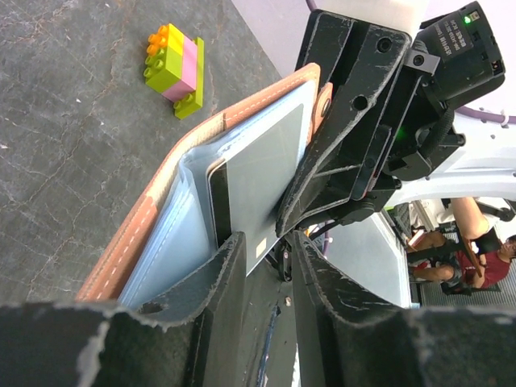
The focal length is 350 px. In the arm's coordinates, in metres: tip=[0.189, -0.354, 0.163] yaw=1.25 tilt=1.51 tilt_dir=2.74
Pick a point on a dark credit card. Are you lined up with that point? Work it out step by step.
Dark credit card: pixel (259, 173)
Going straight down, the gripper lands at: (83, 303)
Error right in the image ≈ -0.022 m (measured in the arm's xy plane; from this camera angle, the point appears right of the landing spot)
Error up in the image ≈ 0.016 m
Image right, in the arm's axes = (cos(yaw), sin(yaw)) = (cos(1.25), sin(1.25)) = (0.315, 0.949)
Image up, in the arm's axes = (-sin(yaw), cos(yaw)) = (-0.949, 0.315)
Move = error right × image right + error up × image up = -0.022 × (0.315, 0.949) + 0.016 × (-0.949, 0.315) = (-0.022, -0.016) m
Target = tip + move = (0.189, -0.354) + (-0.022, -0.016) = (0.167, -0.370) m
Distance to move = √((-0.022)² + (-0.016)²) = 0.027 m
Lined up (within 0.02 m)? 0.027 ≥ 0.02, so no
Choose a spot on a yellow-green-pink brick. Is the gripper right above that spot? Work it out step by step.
Yellow-green-pink brick: pixel (176, 60)
Going straight down, the gripper lands at: (83, 303)
Error right in the image ≈ 0.006 m
Error up in the image ≈ 0.233 m
Image right, in the arm's axes = (cos(yaw), sin(yaw)) = (cos(1.25), sin(1.25)) = (0.315, 0.949)
Image up, in the arm's axes = (-sin(yaw), cos(yaw)) = (-0.949, 0.315)
Move = error right × image right + error up × image up = 0.006 × (0.315, 0.949) + 0.233 × (-0.949, 0.315) = (-0.219, 0.079) m
Target = tip + move = (0.189, -0.354) + (-0.219, 0.079) = (-0.030, -0.275) m
Distance to move = √((-0.219)² + 0.079²) = 0.233 m
Lined up (within 0.02 m)? 0.233 ≥ 0.02, so no
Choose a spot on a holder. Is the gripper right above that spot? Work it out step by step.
Holder: pixel (138, 226)
Going straight down, the gripper lands at: (83, 303)
Error right in the image ≈ -0.060 m (measured in the arm's xy plane; from this camera angle, the point appears right of the landing spot)
Error up in the image ≈ -0.019 m (measured in the arm's xy plane; from this camera angle, the point appears above the landing spot)
Image right, in the arm's axes = (cos(yaw), sin(yaw)) = (cos(1.25), sin(1.25)) = (0.315, 0.949)
Image up, in the arm's axes = (-sin(yaw), cos(yaw)) = (-0.949, 0.315)
Move = error right × image right + error up × image up = -0.060 × (0.315, 0.949) + (-0.019) × (-0.949, 0.315) = (-0.001, -0.063) m
Target = tip + move = (0.189, -0.354) + (-0.001, -0.063) = (0.188, -0.417) m
Distance to move = √((-0.001)² + (-0.063)²) = 0.063 m
Lined up (within 0.02 m)? 0.063 ≥ 0.02, so no
